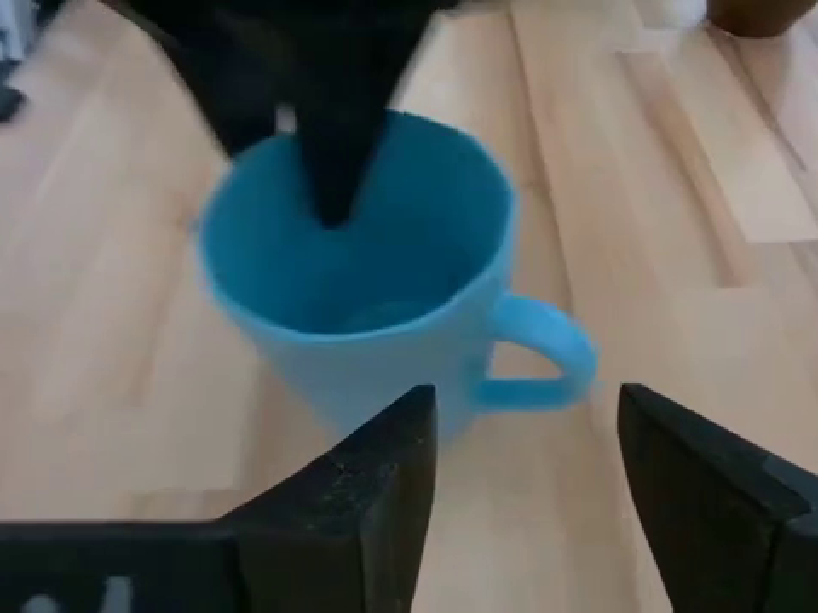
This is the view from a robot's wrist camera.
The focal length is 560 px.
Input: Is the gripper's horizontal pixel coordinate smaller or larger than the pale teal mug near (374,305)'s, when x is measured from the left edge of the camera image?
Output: larger
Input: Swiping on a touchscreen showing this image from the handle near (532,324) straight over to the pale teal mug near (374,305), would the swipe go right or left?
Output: left
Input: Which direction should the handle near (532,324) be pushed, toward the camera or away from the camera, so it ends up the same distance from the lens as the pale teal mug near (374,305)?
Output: away from the camera
